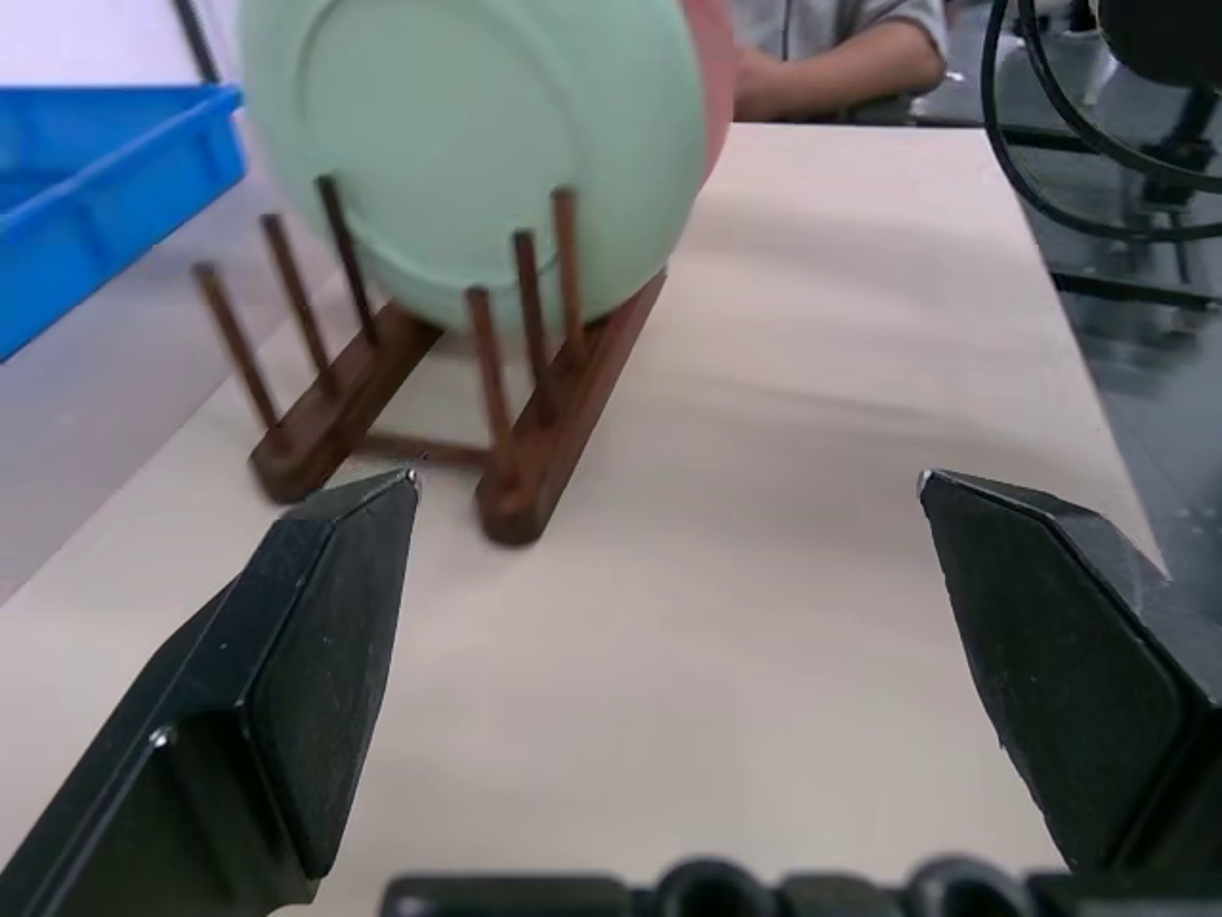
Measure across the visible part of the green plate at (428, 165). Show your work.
Physical size ≈ 18.0 cm
Endpoints: (272, 165), (701, 165)
Apparent size = 701 − 272 = 429 px
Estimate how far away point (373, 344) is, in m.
0.349
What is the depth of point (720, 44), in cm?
31.7
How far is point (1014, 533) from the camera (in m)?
0.081
